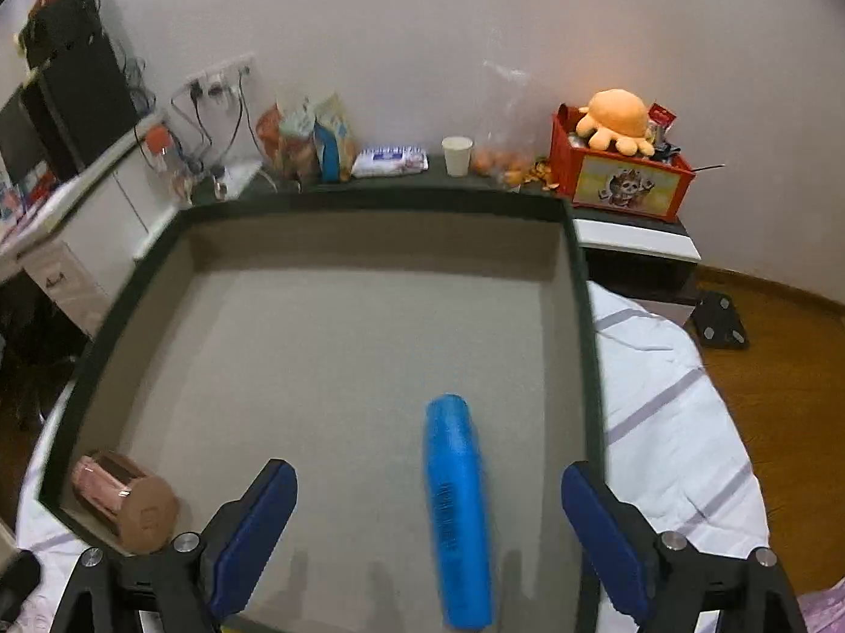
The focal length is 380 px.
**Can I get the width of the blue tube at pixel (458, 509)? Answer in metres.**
0.025 metres.

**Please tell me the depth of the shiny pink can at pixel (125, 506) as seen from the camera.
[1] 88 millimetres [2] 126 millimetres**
[2] 126 millimetres

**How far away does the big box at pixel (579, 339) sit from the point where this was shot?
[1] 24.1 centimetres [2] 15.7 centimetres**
[2] 15.7 centimetres

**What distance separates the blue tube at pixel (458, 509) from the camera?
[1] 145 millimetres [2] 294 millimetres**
[1] 145 millimetres

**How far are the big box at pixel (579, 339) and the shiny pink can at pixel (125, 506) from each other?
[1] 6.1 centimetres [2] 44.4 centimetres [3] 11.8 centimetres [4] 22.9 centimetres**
[4] 22.9 centimetres

